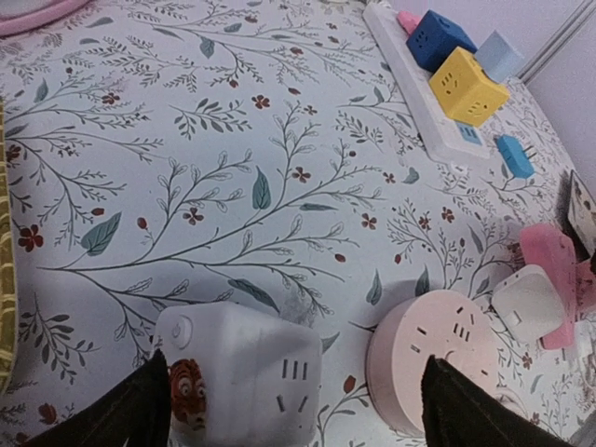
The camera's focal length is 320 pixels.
The spot at pixel (390, 145) is how far from the camera (cm)? Answer: 29.0
What is the direct line distance between the spot at pixel (324, 88) and the spot at pixel (103, 138) (cm)? Answer: 20.9
Depth estimate for the spot at pixel (277, 266), please. In cm, please. Answer: 19.7
I'd like the distance from the camera to the spot at pixel (358, 162). In cm, please. Answer: 26.3
